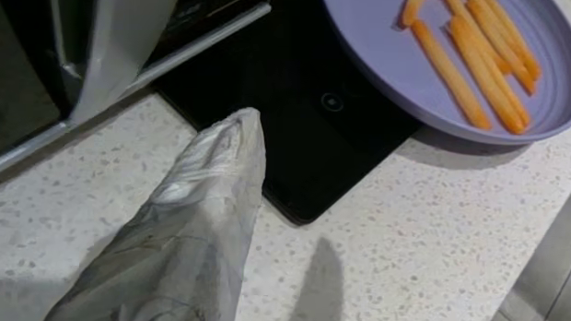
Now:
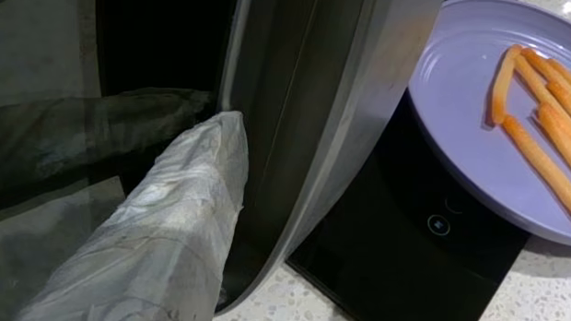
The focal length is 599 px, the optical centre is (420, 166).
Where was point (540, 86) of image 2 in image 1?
[458, 2]
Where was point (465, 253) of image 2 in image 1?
[353, 130]
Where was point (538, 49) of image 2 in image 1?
out of view
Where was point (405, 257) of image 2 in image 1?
[293, 123]
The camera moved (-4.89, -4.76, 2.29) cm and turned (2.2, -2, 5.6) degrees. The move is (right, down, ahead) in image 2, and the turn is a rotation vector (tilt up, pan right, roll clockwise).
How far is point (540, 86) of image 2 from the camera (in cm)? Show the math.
Match in image 1: (458, 2)
Lens distortion: small
With the camera's turn undone = (458, 2) rotated by (-2.2, 2, -5.6) degrees = (464, 22)
Parallax in x = 464 - 540 = -76 px
Pixels from centre = 464 - 420 = 44 px
Depth = (focal length * move right - pixels from centre * move ahead) / parallax = (599 * (-4.89) - 44 * 2.29) / (-76) = (-2929.11 - 100.76) / (-76) = -3029.87 / (-76) = 39.9 cm
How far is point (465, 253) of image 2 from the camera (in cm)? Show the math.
Match in image 1: (353, 130)
Lens distortion: small
With the camera's turn undone = (353, 130) rotated by (-2.2, 2, -5.6) degrees = (372, 159)
Parallax in y = 159 - 253 = -94 px
Pixels from centre = 159 - 166 = -7 px
Depth = (focal length * move down - pixels from centre * move ahead) / parallax = (599 * (-4.76) - (-7) * 2.29) / (-94) = (-2851.24 - (-16.03)) / (-94) = -2835.21 / (-94) = 30.2 cm
